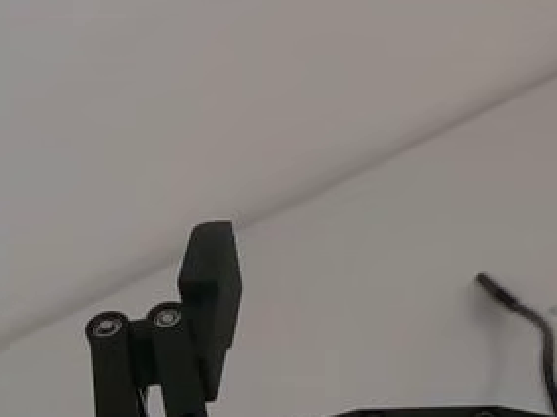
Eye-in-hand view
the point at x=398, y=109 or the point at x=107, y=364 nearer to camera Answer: the point at x=107, y=364
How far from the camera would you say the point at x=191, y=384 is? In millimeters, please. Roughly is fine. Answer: ~145 millimeters
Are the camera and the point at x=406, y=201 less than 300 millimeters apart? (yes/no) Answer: no
